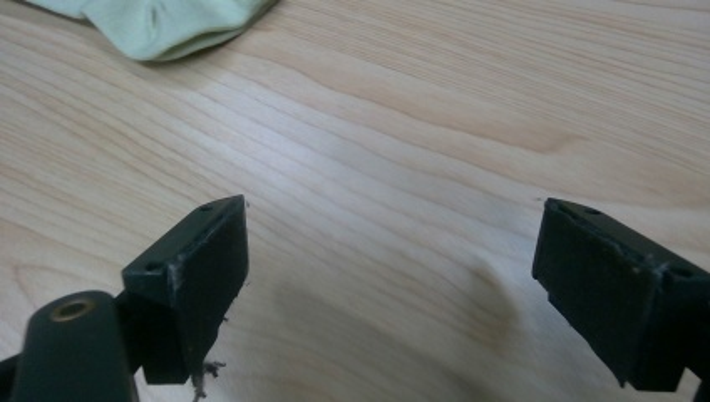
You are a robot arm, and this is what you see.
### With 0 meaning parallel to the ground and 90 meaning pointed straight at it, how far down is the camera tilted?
66 degrees

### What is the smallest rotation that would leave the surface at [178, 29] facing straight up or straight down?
12 degrees

